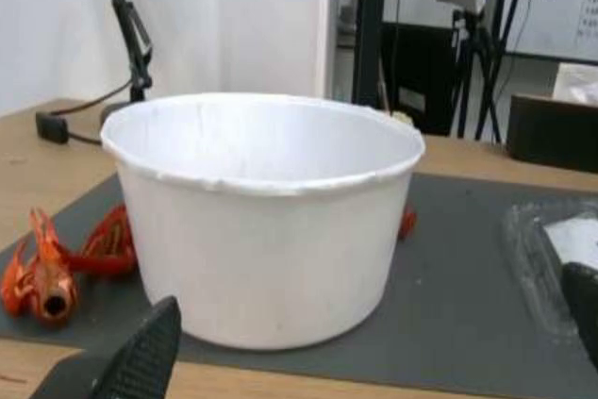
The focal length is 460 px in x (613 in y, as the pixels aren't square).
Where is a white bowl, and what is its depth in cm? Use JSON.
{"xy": [264, 213], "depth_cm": 24.2}
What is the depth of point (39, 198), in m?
0.478
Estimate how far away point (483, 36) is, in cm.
193.3
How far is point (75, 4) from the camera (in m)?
0.806
